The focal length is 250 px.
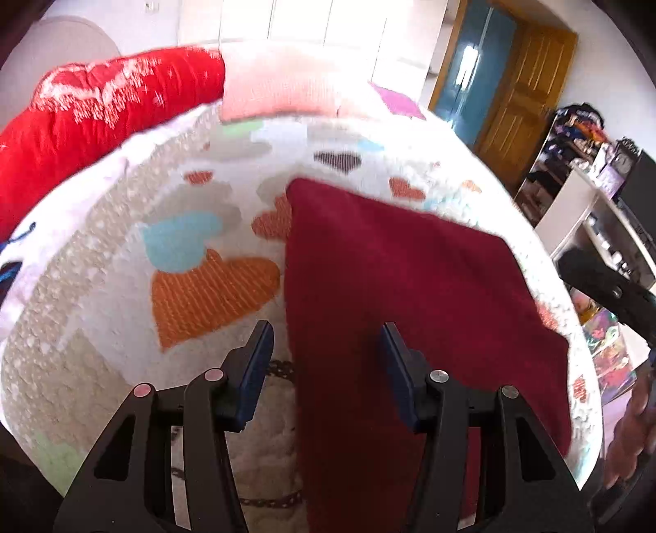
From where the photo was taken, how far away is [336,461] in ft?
0.30

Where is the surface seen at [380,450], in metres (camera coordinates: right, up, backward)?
(0.026, -0.085, -0.093)

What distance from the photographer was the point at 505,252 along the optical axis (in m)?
0.18

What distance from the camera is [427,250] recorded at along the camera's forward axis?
0.569ft

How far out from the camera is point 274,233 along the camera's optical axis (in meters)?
0.24

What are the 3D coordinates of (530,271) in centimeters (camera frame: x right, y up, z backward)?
(30.0, -0.4, -27.8)

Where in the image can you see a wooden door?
(521, 94)

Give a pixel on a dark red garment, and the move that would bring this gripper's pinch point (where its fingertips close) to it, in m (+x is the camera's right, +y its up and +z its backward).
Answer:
[402,295], offset (0.046, 0.019, -0.014)

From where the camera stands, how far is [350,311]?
135mm

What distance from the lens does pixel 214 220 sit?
245 millimetres

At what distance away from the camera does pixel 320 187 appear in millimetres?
199

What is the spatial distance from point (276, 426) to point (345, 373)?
6.5 centimetres

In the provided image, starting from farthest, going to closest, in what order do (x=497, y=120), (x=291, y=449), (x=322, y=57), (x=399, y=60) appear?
1. (x=497, y=120)
2. (x=399, y=60)
3. (x=322, y=57)
4. (x=291, y=449)

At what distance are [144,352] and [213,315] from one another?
6.5 cm

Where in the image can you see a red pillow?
[103, 115]

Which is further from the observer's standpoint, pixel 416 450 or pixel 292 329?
pixel 292 329

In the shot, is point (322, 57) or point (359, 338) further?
point (322, 57)

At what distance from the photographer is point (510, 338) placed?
5.18 inches

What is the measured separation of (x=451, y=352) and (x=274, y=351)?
0.12 m

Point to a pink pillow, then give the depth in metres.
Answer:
(279, 90), 0.423 metres

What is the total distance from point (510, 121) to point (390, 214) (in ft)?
10.03
